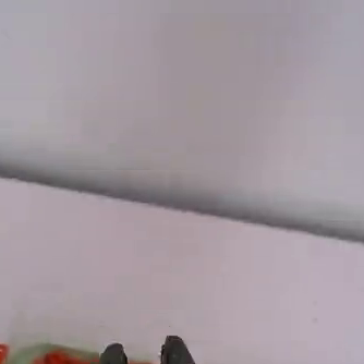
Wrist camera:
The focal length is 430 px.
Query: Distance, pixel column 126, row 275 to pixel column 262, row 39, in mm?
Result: 176
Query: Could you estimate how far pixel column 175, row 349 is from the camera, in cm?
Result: 8
